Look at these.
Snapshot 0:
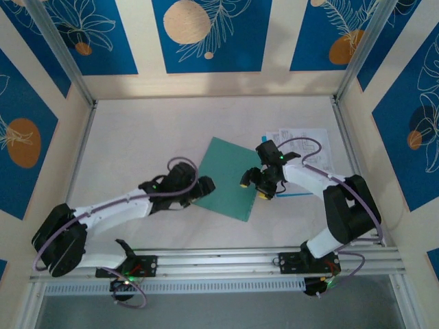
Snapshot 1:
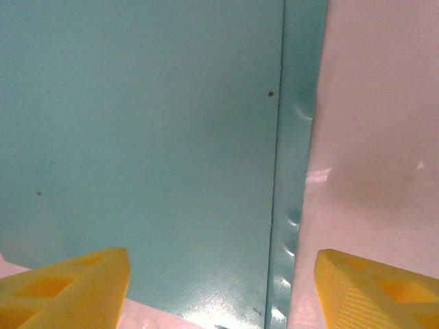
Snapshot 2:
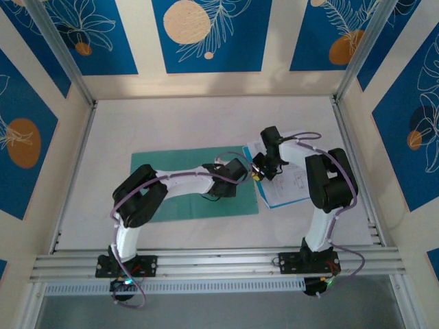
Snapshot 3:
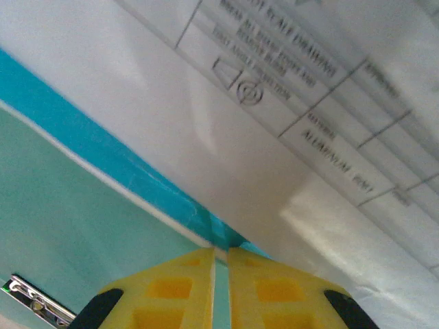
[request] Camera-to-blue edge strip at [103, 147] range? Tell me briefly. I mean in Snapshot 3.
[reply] The blue edge strip at [103, 147] sits about 3in away.
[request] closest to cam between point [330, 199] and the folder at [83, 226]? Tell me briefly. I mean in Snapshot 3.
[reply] That's point [330, 199].
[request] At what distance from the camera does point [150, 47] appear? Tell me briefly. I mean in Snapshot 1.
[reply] About 4in from the camera.
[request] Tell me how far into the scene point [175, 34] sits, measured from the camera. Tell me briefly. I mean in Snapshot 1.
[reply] 4in, roughly.
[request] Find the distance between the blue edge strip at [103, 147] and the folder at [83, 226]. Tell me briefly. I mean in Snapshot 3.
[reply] roughly 2in
